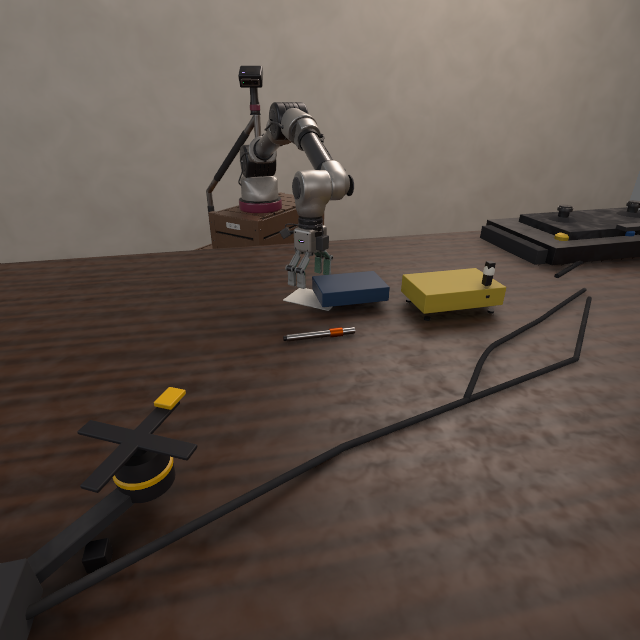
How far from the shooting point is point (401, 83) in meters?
3.683

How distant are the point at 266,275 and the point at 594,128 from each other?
15.223 ft

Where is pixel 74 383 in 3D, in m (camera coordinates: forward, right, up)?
(0.806, -0.474, -0.123)

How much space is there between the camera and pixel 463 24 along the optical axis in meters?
3.585

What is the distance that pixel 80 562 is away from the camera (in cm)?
49.4

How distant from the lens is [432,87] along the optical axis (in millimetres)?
3759

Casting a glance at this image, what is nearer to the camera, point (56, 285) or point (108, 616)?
point (108, 616)

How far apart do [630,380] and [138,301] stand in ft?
3.809

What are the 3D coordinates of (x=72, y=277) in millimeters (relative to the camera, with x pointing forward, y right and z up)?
(1286, -763, 131)

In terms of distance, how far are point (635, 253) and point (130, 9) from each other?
355.8 cm

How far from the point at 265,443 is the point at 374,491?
18.8 cm

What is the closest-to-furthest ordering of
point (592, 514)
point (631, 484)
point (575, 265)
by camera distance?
point (592, 514), point (631, 484), point (575, 265)

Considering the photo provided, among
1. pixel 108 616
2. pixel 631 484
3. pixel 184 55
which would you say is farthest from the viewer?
pixel 184 55

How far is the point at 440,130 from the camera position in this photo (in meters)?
3.952

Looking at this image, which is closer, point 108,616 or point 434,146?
point 108,616

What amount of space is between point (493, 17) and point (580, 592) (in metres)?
4.468

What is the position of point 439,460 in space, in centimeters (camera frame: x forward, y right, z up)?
(63.6, 18.2, -21.4)

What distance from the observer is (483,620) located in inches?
17.34

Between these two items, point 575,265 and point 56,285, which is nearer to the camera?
point 56,285

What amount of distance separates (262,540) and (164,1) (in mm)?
3782

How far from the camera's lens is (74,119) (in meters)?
3.242

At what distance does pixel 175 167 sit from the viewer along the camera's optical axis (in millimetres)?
3562

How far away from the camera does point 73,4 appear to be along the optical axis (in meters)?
2.939
